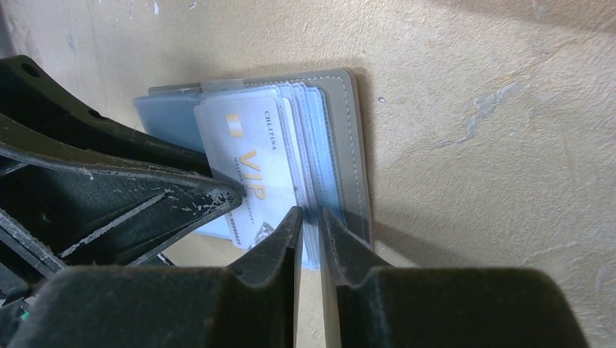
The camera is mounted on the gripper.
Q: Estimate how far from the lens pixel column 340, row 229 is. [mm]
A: 109
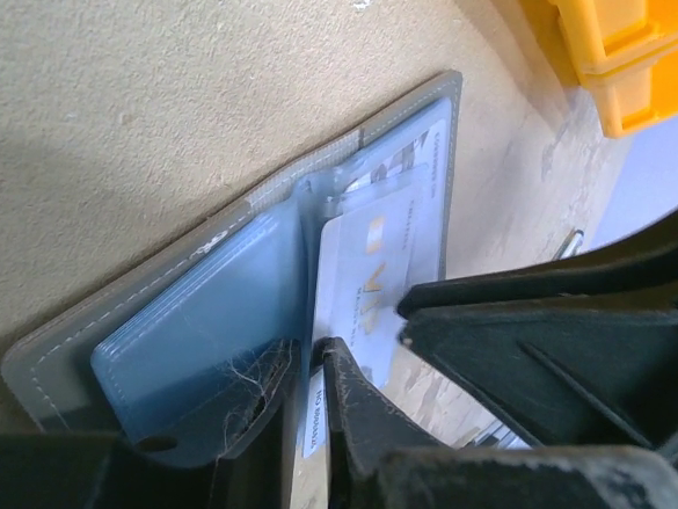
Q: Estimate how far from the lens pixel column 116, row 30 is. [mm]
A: 83
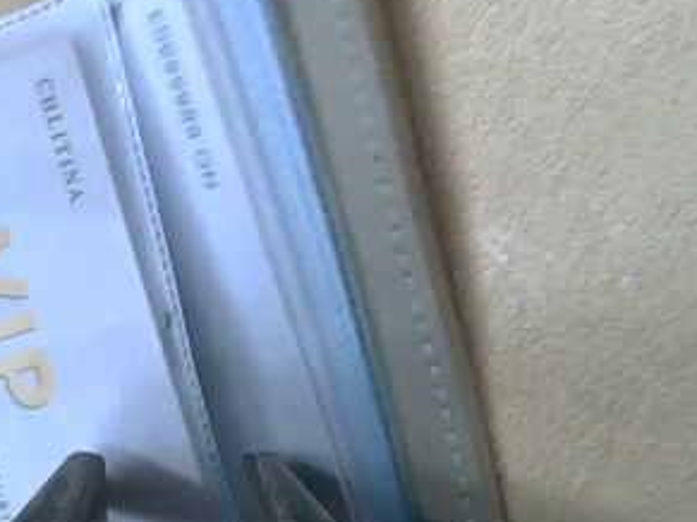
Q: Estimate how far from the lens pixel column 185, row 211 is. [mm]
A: 141
